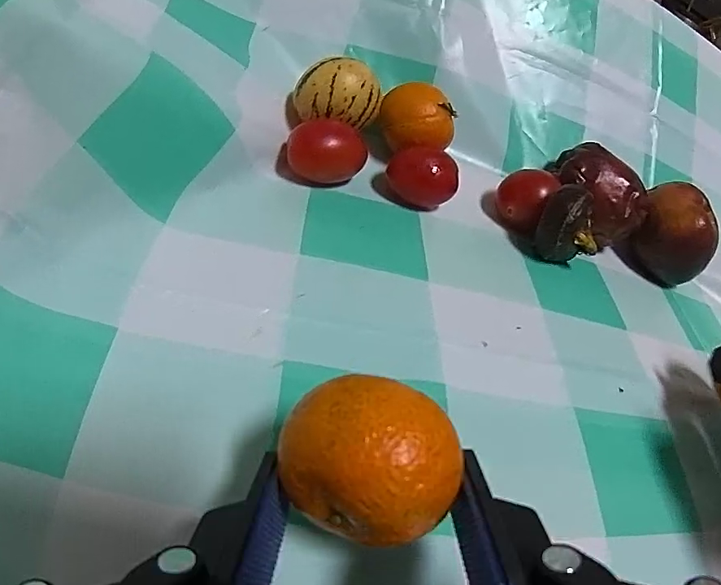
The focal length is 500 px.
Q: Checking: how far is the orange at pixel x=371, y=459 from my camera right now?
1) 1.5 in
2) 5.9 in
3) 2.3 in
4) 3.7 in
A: 4)
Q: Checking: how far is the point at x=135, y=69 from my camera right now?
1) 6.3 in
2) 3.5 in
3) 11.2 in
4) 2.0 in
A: 1)
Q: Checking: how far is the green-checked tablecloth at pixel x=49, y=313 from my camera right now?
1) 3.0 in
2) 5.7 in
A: 2)
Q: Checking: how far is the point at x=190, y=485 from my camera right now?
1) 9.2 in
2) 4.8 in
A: 2)
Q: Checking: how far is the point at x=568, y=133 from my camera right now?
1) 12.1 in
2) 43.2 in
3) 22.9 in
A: 1)
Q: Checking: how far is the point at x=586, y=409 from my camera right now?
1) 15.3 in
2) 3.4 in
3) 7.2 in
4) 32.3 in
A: 3)
